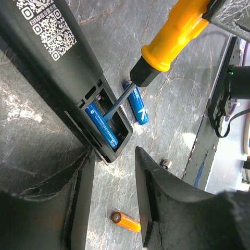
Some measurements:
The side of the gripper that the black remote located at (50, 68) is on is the left.
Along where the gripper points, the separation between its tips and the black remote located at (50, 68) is 0.007 m.
